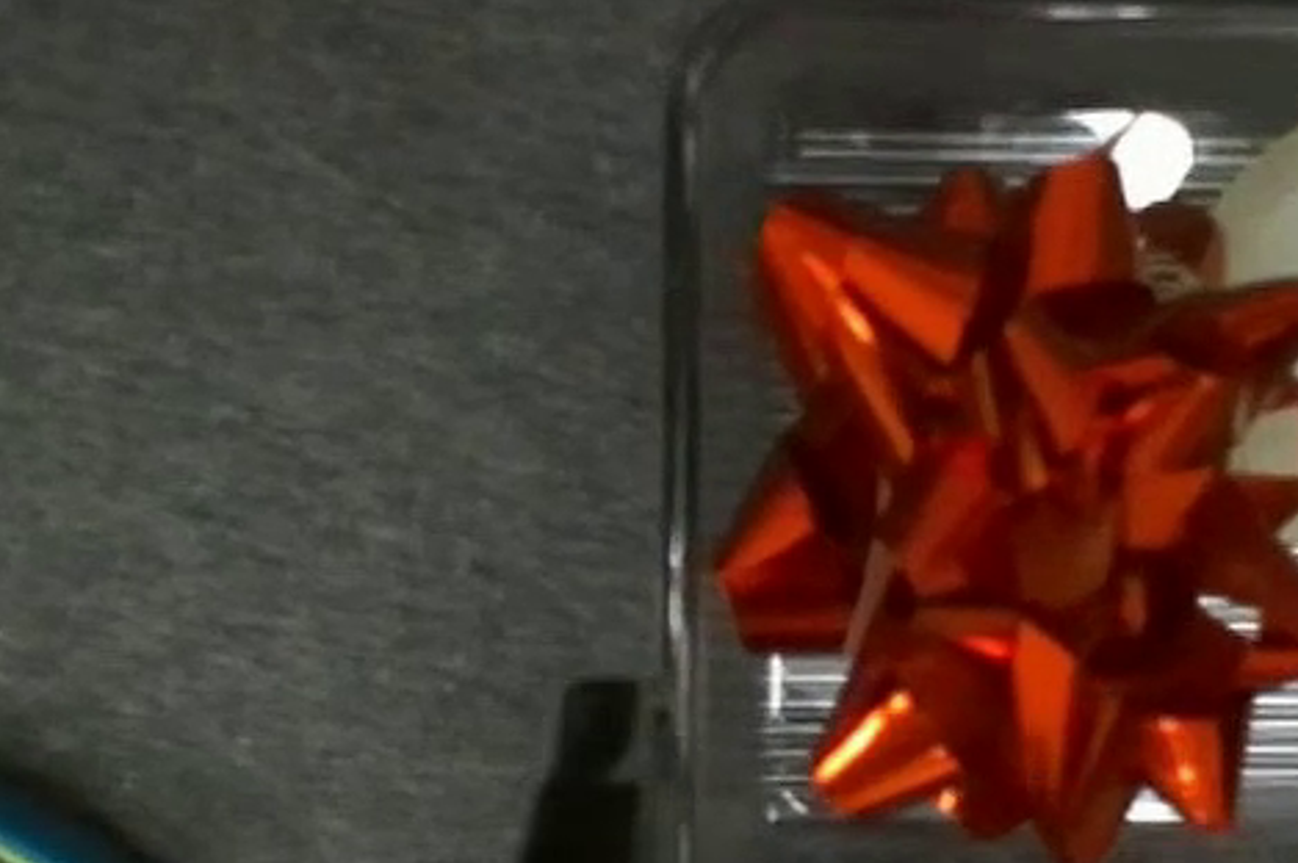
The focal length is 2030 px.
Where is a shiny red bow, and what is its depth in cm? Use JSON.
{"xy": [1055, 449], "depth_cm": 17.4}
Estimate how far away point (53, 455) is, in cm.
23.4
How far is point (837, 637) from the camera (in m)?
0.19
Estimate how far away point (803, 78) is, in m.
0.23
